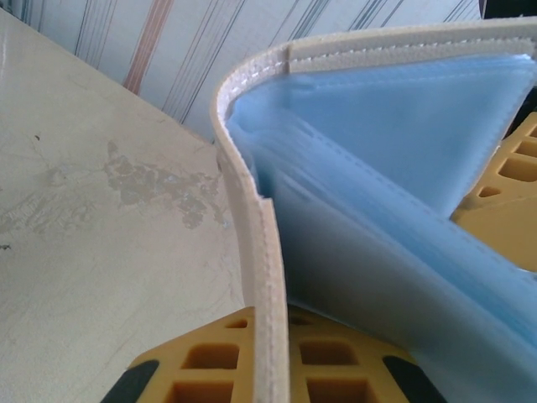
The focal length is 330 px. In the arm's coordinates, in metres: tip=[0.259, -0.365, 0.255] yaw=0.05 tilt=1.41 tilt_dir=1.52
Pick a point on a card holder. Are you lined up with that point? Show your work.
Card holder: at (364, 172)
Where the gripper would land if lowered straight down: (267, 318)
Offset right in the picture ≈ -0.009 m (measured parallel to the ground, though from here the point appears right of the landing spot)
Offset up in the picture ≈ 0.001 m
Picture right, in the arm's axes = (cos(yaw), sin(yaw)) = (cos(0.05), sin(0.05)) = (0.999, 0.050)
Picture up, in the arm's axes = (-sin(yaw), cos(yaw)) = (-0.050, 0.999)
Move = offset right × picture right + offset up × picture up = -0.009 × (0.999, 0.050) + 0.001 × (-0.050, 0.999) = (-0.009, 0.001) m
Goal = tip + move = (0.259, -0.365) + (-0.009, 0.001) = (0.250, -0.364) m
Length of the move = √((-0.009)² + 0.001²) = 0.009 m
Lined up (within 0.02 m)? 0.009 < 0.02, so yes
